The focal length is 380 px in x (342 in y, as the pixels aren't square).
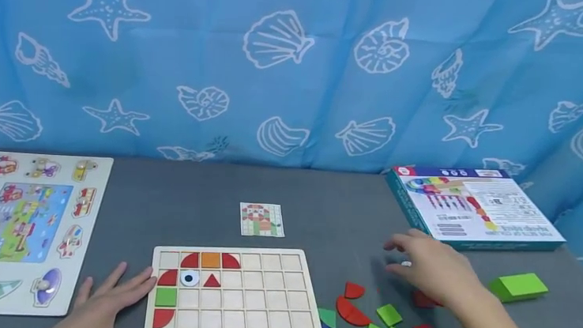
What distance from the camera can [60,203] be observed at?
548 millimetres

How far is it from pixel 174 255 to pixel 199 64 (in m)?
0.314

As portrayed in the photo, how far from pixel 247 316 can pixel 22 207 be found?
1.275 ft

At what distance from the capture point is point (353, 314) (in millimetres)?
537

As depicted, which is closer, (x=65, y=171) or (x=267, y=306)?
(x=267, y=306)

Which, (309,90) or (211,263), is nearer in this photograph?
(211,263)

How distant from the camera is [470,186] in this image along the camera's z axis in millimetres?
725

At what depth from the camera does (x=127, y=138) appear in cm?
63.7

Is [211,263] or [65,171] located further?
[65,171]

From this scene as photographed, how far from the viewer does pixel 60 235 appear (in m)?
0.510

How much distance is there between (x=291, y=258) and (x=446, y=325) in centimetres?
21.3

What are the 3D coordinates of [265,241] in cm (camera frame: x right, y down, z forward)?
(-4.1, 13.2, 59.0)

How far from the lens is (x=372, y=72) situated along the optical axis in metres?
0.581

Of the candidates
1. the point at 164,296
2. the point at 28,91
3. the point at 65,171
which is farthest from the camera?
the point at 65,171

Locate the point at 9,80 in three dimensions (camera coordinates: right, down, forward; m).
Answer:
(-0.440, -0.145, 0.511)

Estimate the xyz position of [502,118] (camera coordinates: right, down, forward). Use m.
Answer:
(0.339, -0.084, 0.692)

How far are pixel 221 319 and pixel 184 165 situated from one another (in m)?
0.314

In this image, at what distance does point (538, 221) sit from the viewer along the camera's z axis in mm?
693

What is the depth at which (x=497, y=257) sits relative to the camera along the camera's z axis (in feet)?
2.184

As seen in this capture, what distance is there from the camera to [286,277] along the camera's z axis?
0.545 m

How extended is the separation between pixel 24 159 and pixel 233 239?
1.324ft

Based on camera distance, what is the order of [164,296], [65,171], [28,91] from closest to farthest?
[164,296] → [28,91] → [65,171]

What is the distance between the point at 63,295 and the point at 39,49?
1.257ft
